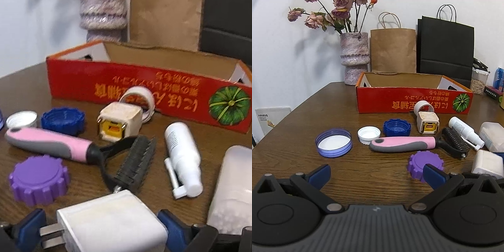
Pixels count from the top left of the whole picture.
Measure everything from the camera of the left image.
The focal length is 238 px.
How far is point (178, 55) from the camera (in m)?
0.477
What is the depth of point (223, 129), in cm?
30.5
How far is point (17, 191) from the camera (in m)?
0.192
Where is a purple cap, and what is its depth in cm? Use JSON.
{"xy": [38, 179], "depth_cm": 19.4}
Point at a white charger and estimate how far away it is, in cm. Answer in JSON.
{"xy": [113, 238], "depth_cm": 11.3}
